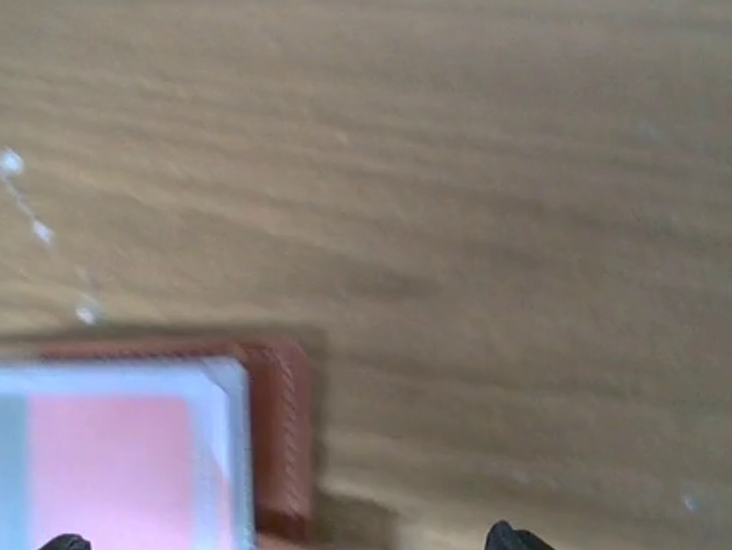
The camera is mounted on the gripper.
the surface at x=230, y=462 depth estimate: 12.9 cm
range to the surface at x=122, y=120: 15.3 cm
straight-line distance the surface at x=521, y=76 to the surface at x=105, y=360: 10.0 cm
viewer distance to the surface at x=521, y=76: 14.2 cm
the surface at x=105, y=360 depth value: 14.0 cm
